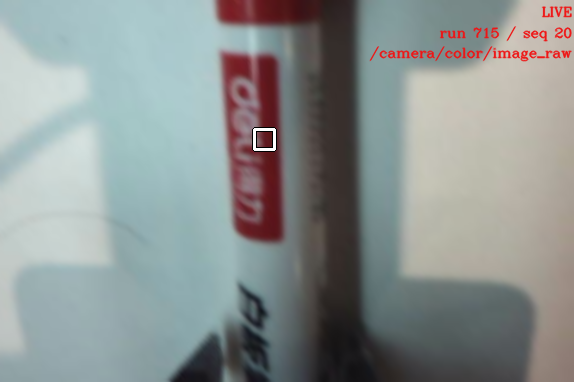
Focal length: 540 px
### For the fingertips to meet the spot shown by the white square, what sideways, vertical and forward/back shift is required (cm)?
Travel 0.0 centimeters left, 4.5 centimeters up and 0.2 centimeters back.

